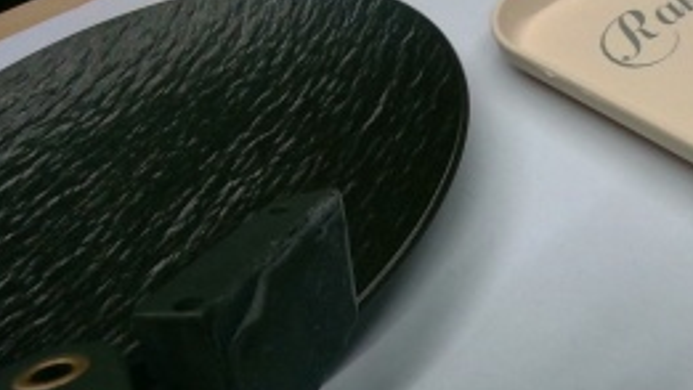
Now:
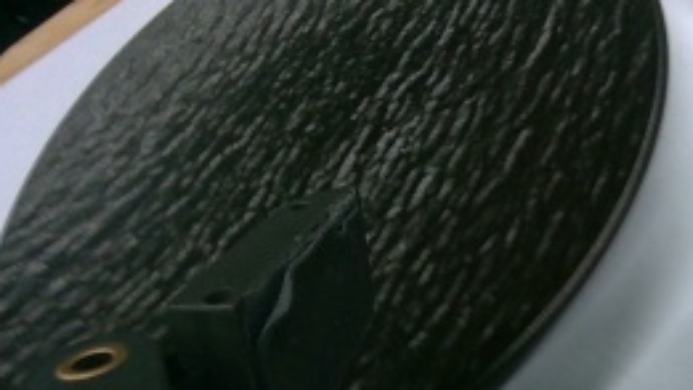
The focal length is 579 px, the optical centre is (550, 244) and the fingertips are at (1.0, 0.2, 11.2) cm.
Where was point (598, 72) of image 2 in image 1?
[414, 137]
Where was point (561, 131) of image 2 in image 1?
[379, 182]
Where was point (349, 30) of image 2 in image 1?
[208, 94]
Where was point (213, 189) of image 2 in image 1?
[46, 226]
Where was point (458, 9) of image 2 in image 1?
[309, 84]
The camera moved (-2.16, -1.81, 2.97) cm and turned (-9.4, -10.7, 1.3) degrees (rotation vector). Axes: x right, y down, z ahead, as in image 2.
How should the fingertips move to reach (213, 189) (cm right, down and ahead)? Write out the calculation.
Match in image 1: (46, 226)
Lens distortion: small
With the camera's turn undone = (46, 226) rotated by (9.4, 10.7, -1.3) degrees = (204, 147)
Shift in y = 147 - 189 = -42 px
Pixels from centre = 147 - 244 = -97 px
Depth = (focal length * move down - pixels from centre * move ahead) / shift = (579 * (-1.81) - (-97) * 2.97) / (-42) = (-1047.99 - (-288.09)) / (-42) = -759.9 / (-42) = 18.1 cm
Right of the camera = (x - centre x) * depth / focal length = (213 - 550) * 18.1 / 579 = -10.5 cm
Down from the camera = (y - centre y) * depth / focal length = (189 - 244) * 18.1 / 579 = -1.7 cm
From the fingertips = (right, down, depth) - fingertips = (-10.5, -1.7, 18.1) - (1.0, 0.2, 11.2) = (-11.5, -1.9, 6.9) cm
Between the fingers? no
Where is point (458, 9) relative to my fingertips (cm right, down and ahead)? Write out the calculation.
Match in image 1: (309, 84)
Lens distortion: small
With the camera's turn undone = (309, 84) rotated by (9.4, 10.7, -1.3) degrees = (414, -7)
Shift in x = 414 - 458 = -44 px
Pixels from centre = 414 - 550 = -136 px
Depth = (focal length * move right - pixels from centre * move ahead) / shift = (579 * (-2.16) - (-136) * 2.97) / (-44) = (-1250.64 - (-403.92)) / (-44) = -846.72 / (-44) = 19.2 cm
Right of the camera = (x - centre x) * depth / focal length = (458 - 550) * 19.2 / 579 = -3.1 cm
Down from the camera = (y - centre y) * depth / focal length = (9 - 244) * 19.2 / 579 = -7.8 cm
From the fingertips = (right, down, depth) - fingertips = (-3.1, -7.8, 19.2) - (1.0, 0.2, 11.2) = (-4.1, -8.0, 8.0) cm
Between the fingers? no
